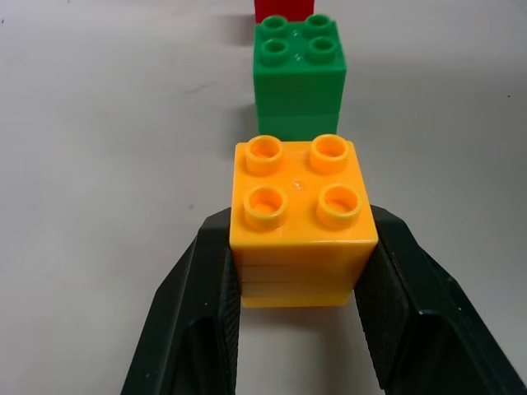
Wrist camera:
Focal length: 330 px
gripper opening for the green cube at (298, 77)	0.032 m
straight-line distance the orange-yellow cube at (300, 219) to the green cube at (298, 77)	0.062 m
